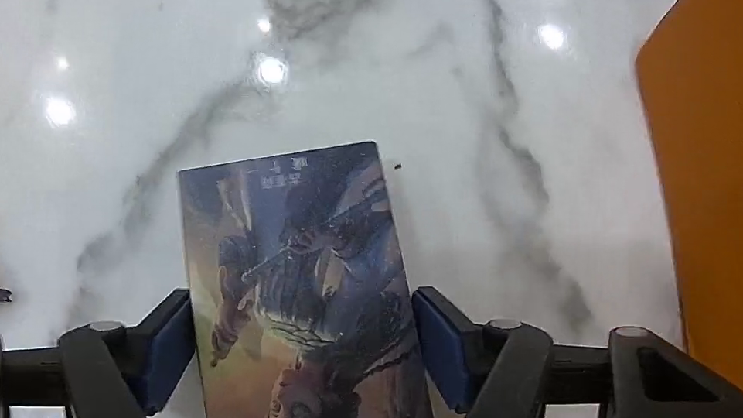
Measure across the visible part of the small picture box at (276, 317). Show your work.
Physical size ≈ 5.1 cm
Endpoints: (195, 330), (410, 298)
Size in pixels = √((410 - 195)² + (330 - 298)²) = 217 px
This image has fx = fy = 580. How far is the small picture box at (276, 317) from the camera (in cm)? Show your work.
Depth = focal length · physical size / size in pixels = 580 · 5.1 / 217 = 13.6 cm
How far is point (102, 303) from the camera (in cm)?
15.5
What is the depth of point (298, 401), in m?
0.124
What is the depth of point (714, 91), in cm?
13.6
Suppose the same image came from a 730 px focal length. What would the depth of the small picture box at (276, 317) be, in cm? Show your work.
Depth = focal length · physical size / size in pixels = 730 · 5.1 / 217 = 17.2 cm
